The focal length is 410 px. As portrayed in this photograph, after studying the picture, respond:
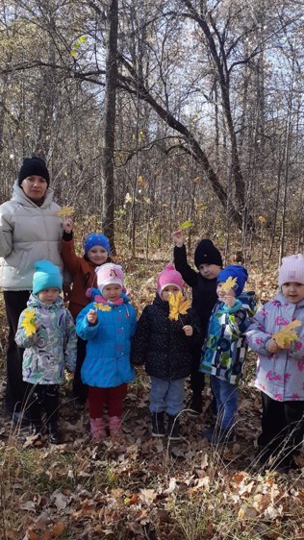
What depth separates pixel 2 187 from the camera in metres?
16.0

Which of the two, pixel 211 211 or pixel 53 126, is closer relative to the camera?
pixel 53 126

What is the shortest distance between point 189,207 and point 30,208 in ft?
34.1

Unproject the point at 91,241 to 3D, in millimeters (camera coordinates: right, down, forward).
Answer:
(-617, -291, 4272)

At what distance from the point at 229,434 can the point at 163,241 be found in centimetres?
925

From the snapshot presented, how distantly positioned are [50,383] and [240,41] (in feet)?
43.5

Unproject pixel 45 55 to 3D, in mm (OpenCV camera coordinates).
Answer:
(-2913, -5894, 11486)

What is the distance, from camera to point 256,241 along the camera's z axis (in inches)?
526

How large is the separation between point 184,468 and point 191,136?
10.1 meters

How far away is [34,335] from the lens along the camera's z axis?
11.9ft

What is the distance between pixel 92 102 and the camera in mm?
12109

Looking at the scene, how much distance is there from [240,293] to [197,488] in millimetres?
1714

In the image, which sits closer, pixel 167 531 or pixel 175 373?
pixel 167 531

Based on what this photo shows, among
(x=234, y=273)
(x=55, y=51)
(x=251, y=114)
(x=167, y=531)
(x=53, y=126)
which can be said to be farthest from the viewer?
(x=251, y=114)

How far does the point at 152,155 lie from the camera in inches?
536

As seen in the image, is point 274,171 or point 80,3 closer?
point 80,3

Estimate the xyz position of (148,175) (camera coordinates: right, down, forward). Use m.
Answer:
(-0.10, -2.98, 13.11)

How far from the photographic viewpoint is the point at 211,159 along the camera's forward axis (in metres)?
14.6

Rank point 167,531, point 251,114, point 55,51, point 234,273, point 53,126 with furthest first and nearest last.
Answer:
point 251,114 → point 55,51 → point 53,126 → point 234,273 → point 167,531

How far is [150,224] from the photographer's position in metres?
12.8

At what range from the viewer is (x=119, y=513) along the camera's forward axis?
2.92 meters

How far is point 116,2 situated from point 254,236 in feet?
24.2

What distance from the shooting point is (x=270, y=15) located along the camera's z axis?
11.3 metres
